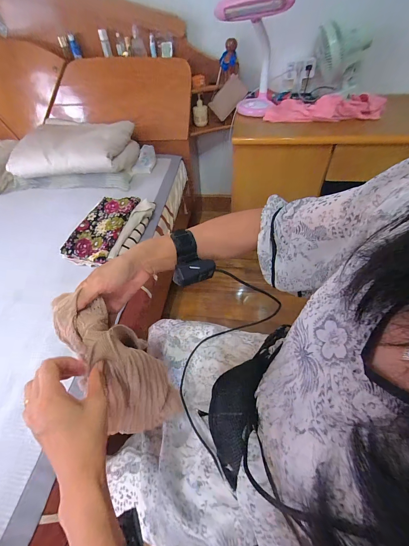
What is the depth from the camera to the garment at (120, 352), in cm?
40.2
